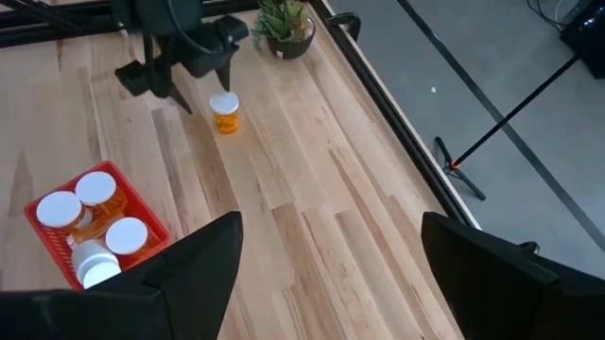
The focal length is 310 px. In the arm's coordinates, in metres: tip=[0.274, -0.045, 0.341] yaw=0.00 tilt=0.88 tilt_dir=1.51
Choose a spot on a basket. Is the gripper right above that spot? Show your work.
Basket: pixel (51, 235)
Going straight down, the gripper lands at: (293, 313)
Gap right in the picture ≈ -0.303 m
Gap up in the picture ≈ 0.075 m
Picture right, in the arm's axes = (cos(yaw), sin(yaw)) = (cos(0.00), sin(0.00)) = (1.000, 0.000)
Picture up, in the arm's axes = (-sin(yaw), cos(yaw)) = (0.000, 1.000)
Move = gap right · picture right + gap up · picture up = -0.303 · (1.000, 0.000) + 0.075 · (0.000, 1.000) = (-0.303, 0.075) m
Goal = tip + move = (0.274, -0.045) + (-0.303, 0.075) = (-0.029, 0.030) m
Distance to move = √((-0.303)² + 0.075²) = 0.312 m
Lined up (within 0.02 m)? 0.312 ≥ 0.02, so no
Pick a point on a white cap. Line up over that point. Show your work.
White cap: pixel (95, 187)
Going straight down, the gripper lands at: (293, 313)
Gap right in the picture ≈ -0.248 m
Gap up in the picture ≈ 0.125 m
Picture right, in the arm's axes = (cos(yaw), sin(yaw)) = (cos(0.00), sin(0.00)) = (1.000, 0.000)
Picture up, in the arm's axes = (-sin(yaw), cos(yaw)) = (0.000, 1.000)
Move = gap right · picture right + gap up · picture up = -0.248 · (1.000, 0.000) + 0.125 · (0.000, 1.000) = (-0.248, 0.125) m
Goal = tip + move = (0.274, -0.045) + (-0.248, 0.125) = (0.026, 0.080) m
Distance to move = √((-0.248)² + 0.125²) = 0.278 m
Lined up to begin with (within 0.02 m)? 0.278 ≥ 0.02, so no
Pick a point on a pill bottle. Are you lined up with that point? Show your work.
Pill bottle: pixel (95, 263)
Going straight down, the gripper lands at: (293, 313)
Gap right in the picture ≈ -0.224 m
Gap up in the picture ≈ 0.037 m
Picture right, in the arm's axes = (cos(yaw), sin(yaw)) = (cos(0.00), sin(0.00)) = (1.000, 0.000)
Picture up, in the arm's axes = (-sin(yaw), cos(yaw)) = (0.000, 1.000)
Move = gap right · picture right + gap up · picture up = -0.224 · (1.000, 0.000) + 0.037 · (0.000, 1.000) = (-0.224, 0.037) m
Goal = tip + move = (0.274, -0.045) + (-0.224, 0.037) = (0.050, -0.008) m
Distance to move = √((-0.224)² + 0.037²) = 0.227 m
Lined up (within 0.02 m)? 0.227 ≥ 0.02, so no
